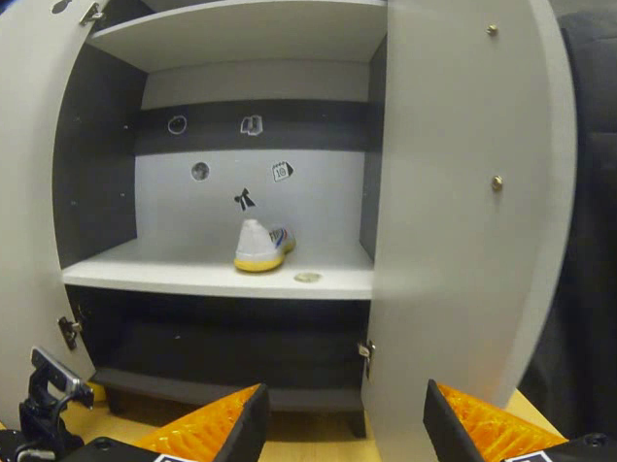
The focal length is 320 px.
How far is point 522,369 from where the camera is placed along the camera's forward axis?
0.10m

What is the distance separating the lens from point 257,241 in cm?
40.4

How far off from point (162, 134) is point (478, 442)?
70.9cm

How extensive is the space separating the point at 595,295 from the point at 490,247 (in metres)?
0.83

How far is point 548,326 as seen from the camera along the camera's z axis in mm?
721

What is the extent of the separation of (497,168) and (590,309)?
863 millimetres

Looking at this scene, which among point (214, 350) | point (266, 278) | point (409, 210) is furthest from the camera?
point (214, 350)

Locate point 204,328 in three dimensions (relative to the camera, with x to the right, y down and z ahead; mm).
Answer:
(-218, 220, 579)

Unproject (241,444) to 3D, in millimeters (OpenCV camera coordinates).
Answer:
(-28, 88, 87)

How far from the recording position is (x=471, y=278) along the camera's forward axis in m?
0.14

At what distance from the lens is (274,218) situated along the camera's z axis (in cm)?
62.3

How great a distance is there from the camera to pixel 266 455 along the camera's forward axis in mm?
360

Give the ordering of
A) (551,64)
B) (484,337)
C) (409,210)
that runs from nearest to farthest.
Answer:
(551,64) → (484,337) → (409,210)

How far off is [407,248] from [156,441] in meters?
0.23

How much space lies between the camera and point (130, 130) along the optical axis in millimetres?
546

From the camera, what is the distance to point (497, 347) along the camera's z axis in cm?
11.0

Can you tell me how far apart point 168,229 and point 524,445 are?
2.243 ft

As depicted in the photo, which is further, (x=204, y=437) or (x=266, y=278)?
(x=266, y=278)

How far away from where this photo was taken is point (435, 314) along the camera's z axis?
18.4cm

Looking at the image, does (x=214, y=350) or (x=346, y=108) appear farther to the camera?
(x=346, y=108)

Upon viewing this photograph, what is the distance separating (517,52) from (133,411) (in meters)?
0.72

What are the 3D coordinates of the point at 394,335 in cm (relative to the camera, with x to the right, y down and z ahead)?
(8.2, 11.4, 27.4)
